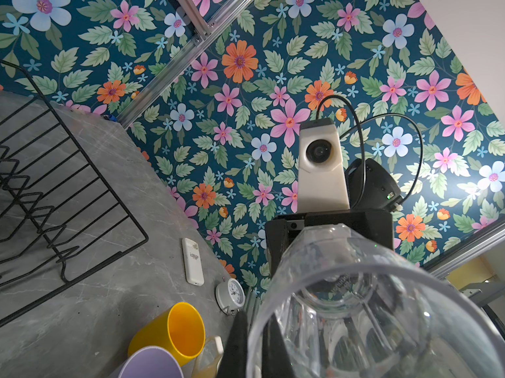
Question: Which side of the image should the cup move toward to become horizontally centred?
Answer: right

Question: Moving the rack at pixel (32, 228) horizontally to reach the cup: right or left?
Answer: right

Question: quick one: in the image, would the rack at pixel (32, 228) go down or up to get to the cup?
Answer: down

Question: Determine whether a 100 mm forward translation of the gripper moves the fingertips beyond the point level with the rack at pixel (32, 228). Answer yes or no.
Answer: no

